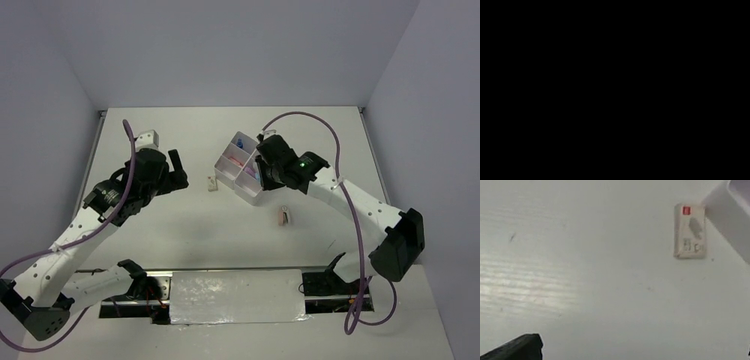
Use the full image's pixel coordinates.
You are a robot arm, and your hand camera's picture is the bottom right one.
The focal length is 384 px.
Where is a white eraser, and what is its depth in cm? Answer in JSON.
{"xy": [688, 230], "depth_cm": 39.5}
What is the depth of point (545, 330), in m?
0.370
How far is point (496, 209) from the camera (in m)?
0.361
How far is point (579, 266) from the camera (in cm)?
38.0
